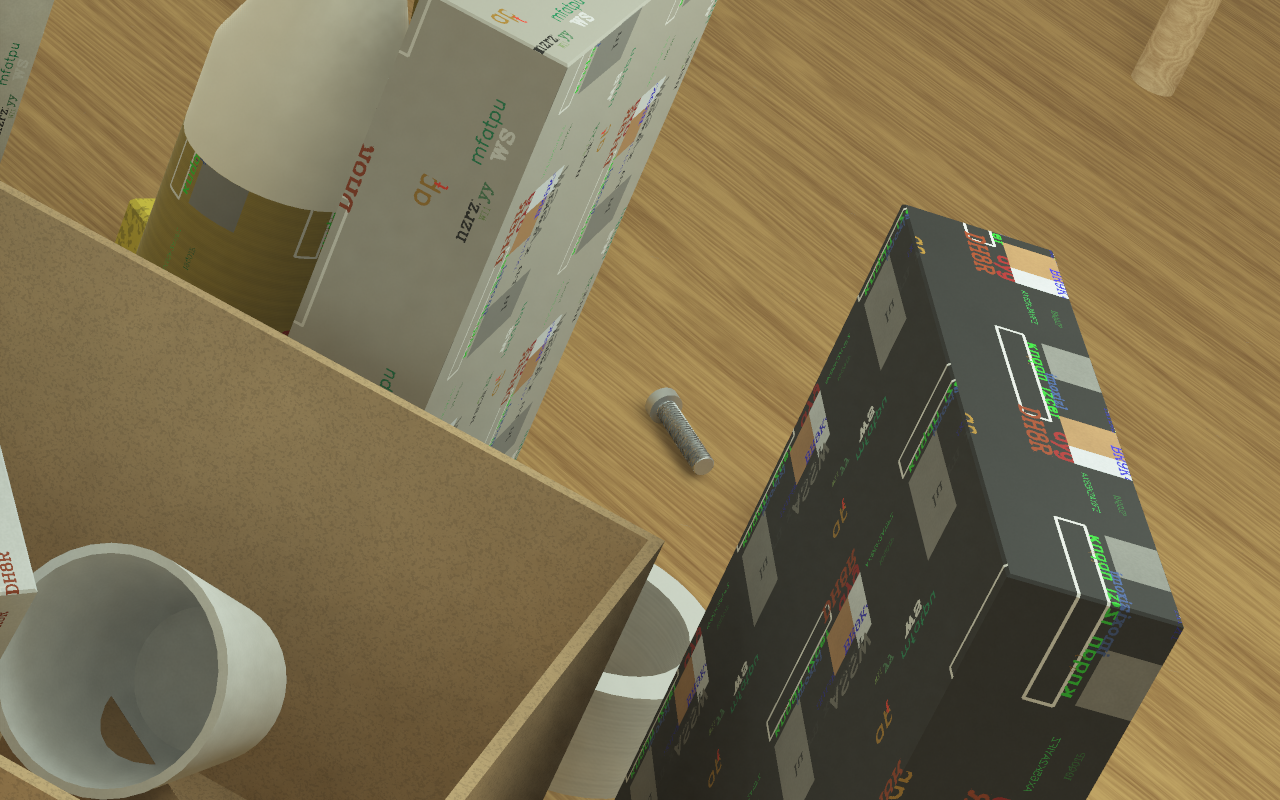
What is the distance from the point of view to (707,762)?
1.09 m

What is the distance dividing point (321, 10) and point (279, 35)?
18 mm

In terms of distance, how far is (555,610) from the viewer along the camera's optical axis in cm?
111.2

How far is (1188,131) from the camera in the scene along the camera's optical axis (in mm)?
2041

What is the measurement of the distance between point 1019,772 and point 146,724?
30.5 centimetres

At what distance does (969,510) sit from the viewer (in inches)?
36.61

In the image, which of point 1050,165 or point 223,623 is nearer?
point 223,623

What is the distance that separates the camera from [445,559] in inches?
44.03

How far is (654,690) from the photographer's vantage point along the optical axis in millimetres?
1247

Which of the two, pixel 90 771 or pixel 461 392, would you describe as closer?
pixel 90 771

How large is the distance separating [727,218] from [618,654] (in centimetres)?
43.1

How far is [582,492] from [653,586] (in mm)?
139

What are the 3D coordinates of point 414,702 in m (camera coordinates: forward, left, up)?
(1.143, 0.075, -0.100)

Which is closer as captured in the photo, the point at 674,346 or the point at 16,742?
the point at 16,742

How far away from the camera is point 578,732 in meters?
1.24

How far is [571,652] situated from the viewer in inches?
40.22

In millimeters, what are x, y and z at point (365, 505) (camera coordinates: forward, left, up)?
(1121, 89, -34)
